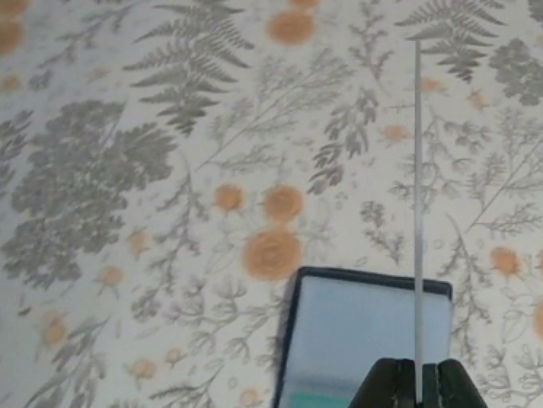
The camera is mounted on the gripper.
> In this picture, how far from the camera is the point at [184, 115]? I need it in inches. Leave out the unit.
20.2
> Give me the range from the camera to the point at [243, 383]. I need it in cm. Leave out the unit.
40.6
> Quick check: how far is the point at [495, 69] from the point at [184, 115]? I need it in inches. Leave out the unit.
10.2
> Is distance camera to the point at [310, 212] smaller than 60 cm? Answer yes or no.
Yes.
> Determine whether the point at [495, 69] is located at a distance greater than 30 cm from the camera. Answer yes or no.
Yes.
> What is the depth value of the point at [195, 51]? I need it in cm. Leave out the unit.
54.4
